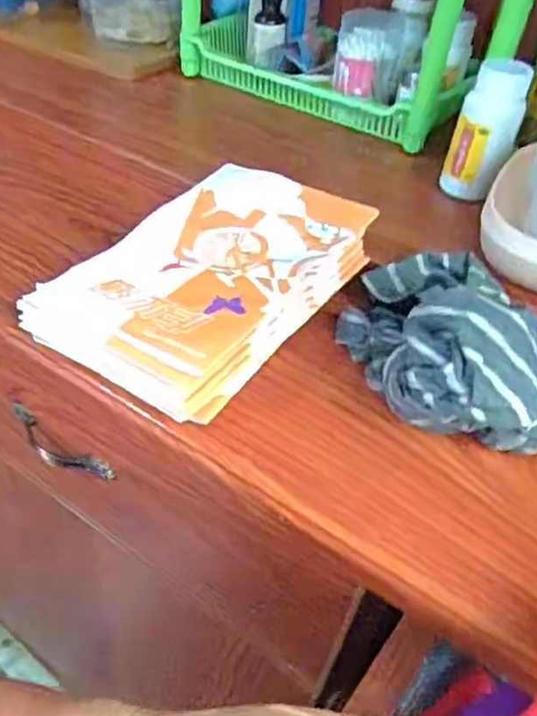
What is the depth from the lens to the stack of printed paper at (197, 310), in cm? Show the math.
Opposite edges: (18, 319), (377, 213)
Real span across the line of sight: about 24.3 cm
Apparent span = sqrt((377 - 18)^2 + (319 - 213)^2) = 374 px
Focal length: about 650 px
Depth = focal length * real span / apparent span = 650 * 24.3 / 374 = 42.2 cm
